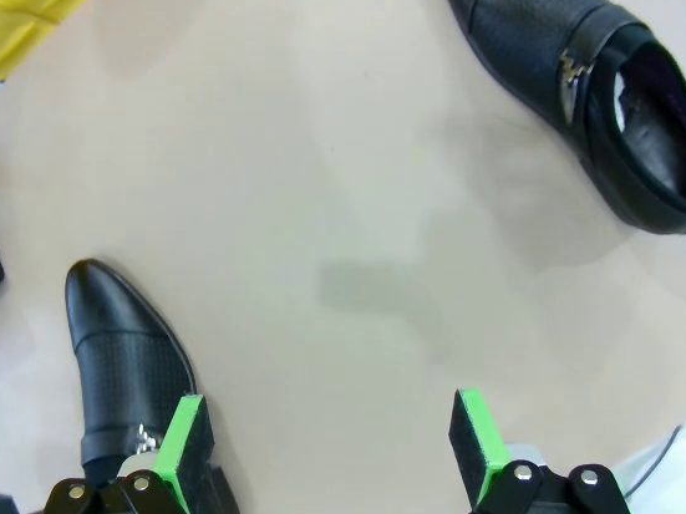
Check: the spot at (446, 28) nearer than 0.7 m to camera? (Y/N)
Y.

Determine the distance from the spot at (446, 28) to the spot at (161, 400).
0.345 m.

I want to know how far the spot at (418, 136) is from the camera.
0.310 m.

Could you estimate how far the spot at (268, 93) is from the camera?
0.322 m.

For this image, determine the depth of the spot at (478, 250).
0.313 m.

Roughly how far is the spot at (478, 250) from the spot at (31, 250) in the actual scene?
0.402 m.

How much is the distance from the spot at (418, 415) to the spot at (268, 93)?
0.270 m.

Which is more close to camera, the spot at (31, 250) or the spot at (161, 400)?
The spot at (161, 400).

